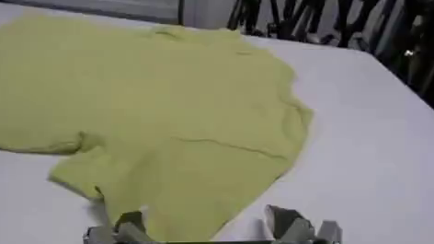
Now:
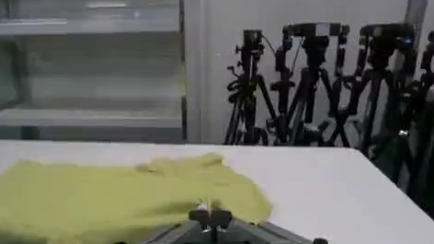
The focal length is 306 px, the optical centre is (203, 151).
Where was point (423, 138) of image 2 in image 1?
[424, 65]
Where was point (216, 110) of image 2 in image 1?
[213, 9]
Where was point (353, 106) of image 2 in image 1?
[362, 21]
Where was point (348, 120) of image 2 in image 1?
[354, 36]
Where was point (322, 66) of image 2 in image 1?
out of view
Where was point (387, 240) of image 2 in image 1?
[397, 133]
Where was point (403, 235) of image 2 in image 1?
[413, 130]
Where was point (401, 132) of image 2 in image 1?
[407, 52]
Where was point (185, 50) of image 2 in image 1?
out of view
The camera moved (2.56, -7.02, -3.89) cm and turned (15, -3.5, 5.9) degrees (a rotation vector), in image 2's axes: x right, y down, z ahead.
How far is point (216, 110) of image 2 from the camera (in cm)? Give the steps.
Same point in image 1: (213, 9)
Lens distortion: small
With the camera's turn undone = (213, 9) rotated by (-15, 3.5, -5.9) degrees = (221, 96)
Parallax in y = 96 - 110 = -14 px
Pixels from centre = 96 - 151 = -55 px
Depth = (focal length × move down - pixels from centre × move ahead) / parallax = (306 × (-7.02) - (-55) × (-3.89)) / (-14) = (-2148.12 - 213.95) / (-14) = -2362.07 / (-14) = 168.7 cm
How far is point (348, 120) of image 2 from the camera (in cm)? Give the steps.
Same point in image 1: (354, 36)
Lens distortion: small
With the camera's turn undone = (354, 36) rotated by (-15, 3.5, -5.9) degrees = (359, 104)
Parallax in y = 104 - 120 = -16 px
Pixels from centre = 104 - 151 = -47 px
Depth = (focal length × move down - pixels from centre × move ahead) / parallax = (306 × (-7.02) - (-47) × (-3.89)) / (-16) = (-2148.12 - 182.83) / (-16) = -2330.95 / (-16) = 145.7 cm
